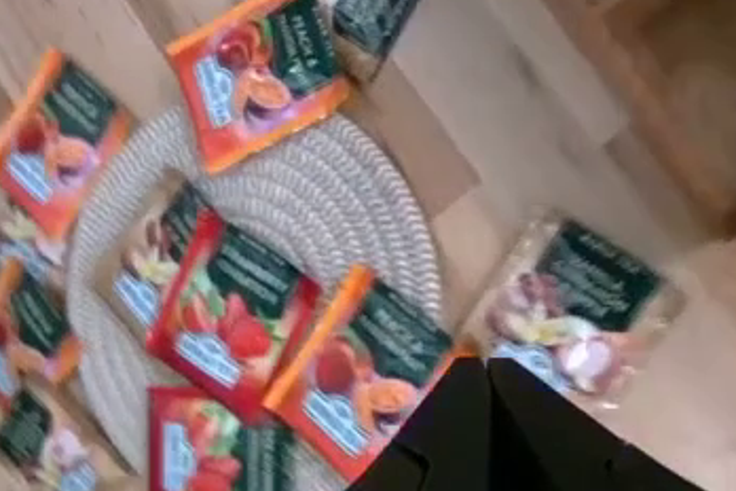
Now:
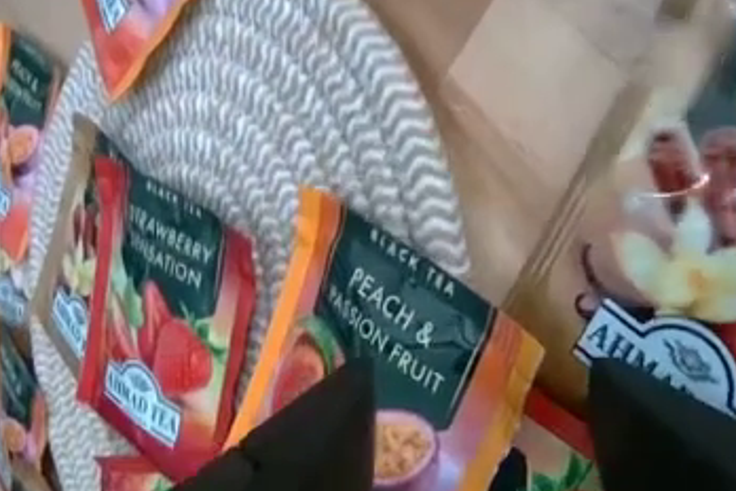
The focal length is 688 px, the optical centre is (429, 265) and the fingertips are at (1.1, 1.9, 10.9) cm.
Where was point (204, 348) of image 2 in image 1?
[268, 335]
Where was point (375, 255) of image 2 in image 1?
[392, 305]
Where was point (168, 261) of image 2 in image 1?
[253, 284]
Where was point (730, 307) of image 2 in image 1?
[552, 340]
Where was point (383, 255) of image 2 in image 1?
[397, 306]
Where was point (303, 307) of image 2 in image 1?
[341, 323]
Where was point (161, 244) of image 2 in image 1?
[249, 274]
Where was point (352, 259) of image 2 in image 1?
[377, 304]
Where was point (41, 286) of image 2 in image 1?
[98, 265]
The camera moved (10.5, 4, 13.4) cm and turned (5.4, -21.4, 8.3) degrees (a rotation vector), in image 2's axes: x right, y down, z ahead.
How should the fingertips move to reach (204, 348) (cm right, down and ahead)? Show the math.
Match in image 1: (268, 335)
Lens distortion: small
Without the rotation = (268, 335) rotated by (-5.4, 21.4, -8.3) degrees = (544, 404)
Shift in x = 544 - 204 = 340 px
Pixels from centre = 544 - 429 = 115 px
Depth = (focal length · move right - pixels from centre · move ahead) / shift = (688 · 10.5 - 115 · 13.4) / 340 = (7224 - 1541) / 340 = 5683 / 340 = 16.7 cm
Right of the camera = (x - centre x) · depth / focal length = (204 - 429) · 16.7 / 688 = -5.5 cm
Down from the camera = (y - centre y) · depth / focal length = (348 - 265) · 16.7 / 688 = 2.0 cm
From the fingertips = (right, down, depth) - fingertips = (-5.5, 2.0, 16.7) - (1.1, 1.9, 10.9) = (-6.6, 0.1, 5.8) cm
Would the fingertips close on that exact spot? no
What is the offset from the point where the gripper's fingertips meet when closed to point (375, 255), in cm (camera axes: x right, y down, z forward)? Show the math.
Match in image 1: (392, 305)
Lens distortion: small
Without the rotation = (392, 305) rotated by (-5.4, 21.4, -8.3) degrees = (669, 361)
Shift in x = 669 - 375 = 294 px
Pixels from centre = 669 - 429 = 240 px
Depth = (focal length · move right - pixels from centre · move ahead) / shift = (688 · 10.5 - 240 · 13.4) / 294 = (7224 - 3216) / 294 = 4008 / 294 = 13.6 cm
Right of the camera = (x - centre x) · depth / focal length = (375 - 429) · 13.6 / 688 = -1.1 cm
Down from the camera = (y - centre y) · depth / focal length = (255 - 265) · 13.6 / 688 = -0.2 cm
From the fingertips = (right, down, depth) - fingertips = (-1.1, -0.2, 13.6) - (1.1, 1.9, 10.9) = (-2.2, -2.1, 2.7) cm
Would the fingertips close on that exact spot? no
